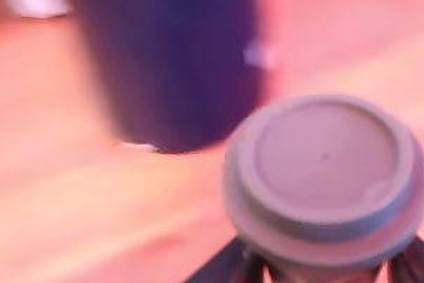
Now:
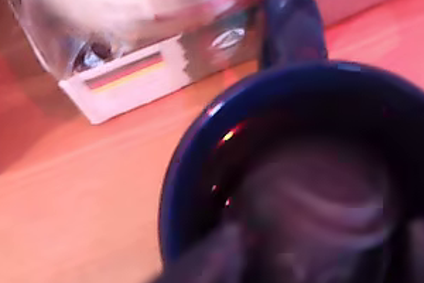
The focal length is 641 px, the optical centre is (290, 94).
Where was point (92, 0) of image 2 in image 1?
out of view
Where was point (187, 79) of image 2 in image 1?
out of view
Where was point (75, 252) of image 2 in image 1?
[5, 94]
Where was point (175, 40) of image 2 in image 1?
out of view
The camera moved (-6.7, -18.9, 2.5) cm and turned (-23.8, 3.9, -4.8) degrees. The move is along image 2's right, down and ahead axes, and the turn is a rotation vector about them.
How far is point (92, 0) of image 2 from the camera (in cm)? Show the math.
Match in image 1: out of view, so can't triangulate
Depth by eye: about 18.3 cm
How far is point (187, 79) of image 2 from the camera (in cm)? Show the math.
Match in image 1: out of view, so can't triangulate
Depth by eye: about 24.8 cm
